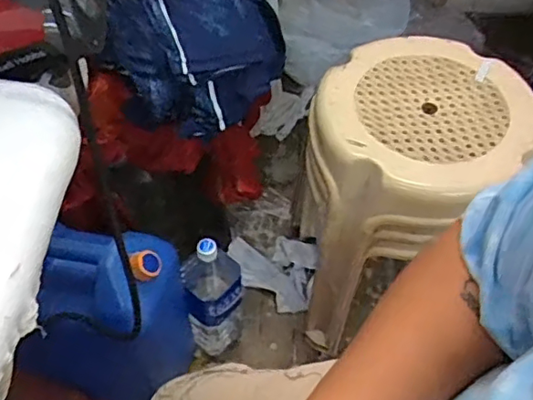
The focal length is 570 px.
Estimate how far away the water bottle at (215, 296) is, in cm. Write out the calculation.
Opposite edges: (204, 238), (224, 351)
Physical size ≈ 21.1 cm
Size in pixels = √((224 - 204)² + (351 - 238)²) = 115 px
Depth = focal length · physical size / size in pixels = 570 · 21.1 / 115 = 104.6 cm
